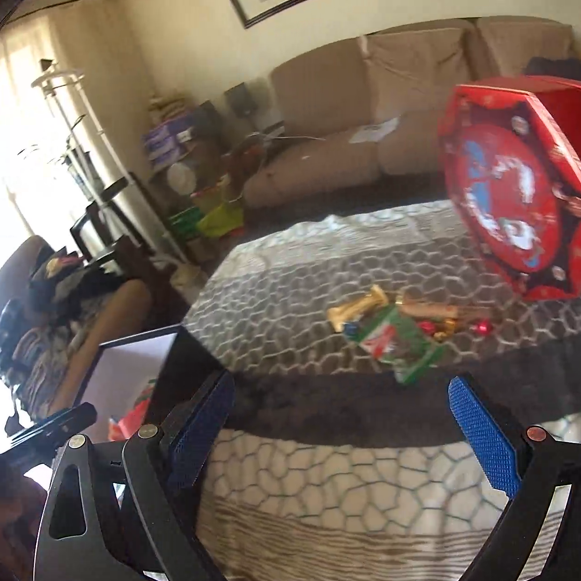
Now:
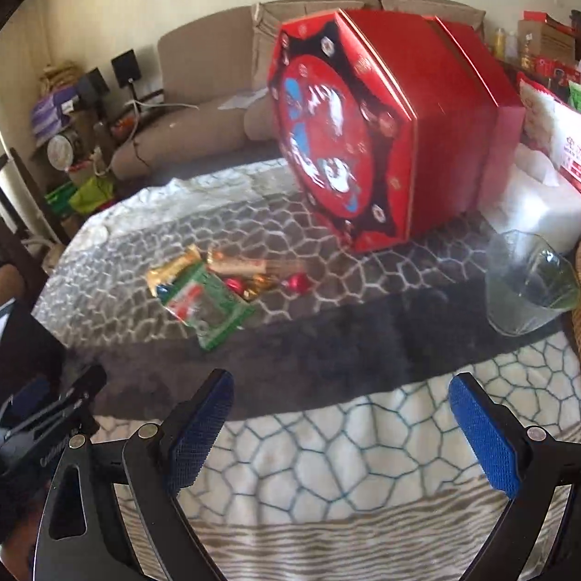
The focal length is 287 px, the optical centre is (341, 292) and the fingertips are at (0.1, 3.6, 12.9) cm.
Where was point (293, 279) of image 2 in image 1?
[480, 324]
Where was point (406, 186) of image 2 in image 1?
out of view
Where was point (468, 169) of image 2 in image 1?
out of view
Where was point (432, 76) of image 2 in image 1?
out of view
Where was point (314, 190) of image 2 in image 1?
[490, 242]
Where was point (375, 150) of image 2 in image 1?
[563, 223]
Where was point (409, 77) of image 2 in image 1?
out of view
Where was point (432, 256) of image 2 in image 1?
out of view
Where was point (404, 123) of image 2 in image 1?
out of view
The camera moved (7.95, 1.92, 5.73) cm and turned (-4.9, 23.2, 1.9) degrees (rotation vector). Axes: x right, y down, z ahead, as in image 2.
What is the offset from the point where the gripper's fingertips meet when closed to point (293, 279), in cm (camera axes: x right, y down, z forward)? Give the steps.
Match in image 1: (480, 324)
Lens distortion: too large to triangulate
Depth by eye: about 29.2 cm
Right of the camera = (x - centre x) * depth / focal length = (293 - 341) * 29.2 / 287 = -4.9 cm
Down from the camera = (y - centre y) * depth / focal length = (279 - 292) * 29.2 / 287 = -1.3 cm
From the fingertips = (right, down, depth) - fingertips = (-4.9, -1.3, 29.2) - (0.1, 3.6, 12.9) = (-5.0, -4.9, 16.3) cm
Between the fingers? no
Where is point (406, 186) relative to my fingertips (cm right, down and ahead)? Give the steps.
Match in image 1: out of view, so can't triangulate
Depth by eye: about 19.0 cm
Right of the camera: about 4.6 cm
Down from the camera: about -7.5 cm
From the fingertips = (right, down, depth) - fingertips = (4.6, -7.5, 19.0) - (0.1, 3.6, 12.9) = (4.5, -11.1, 6.1) cm
Between the fingers? no
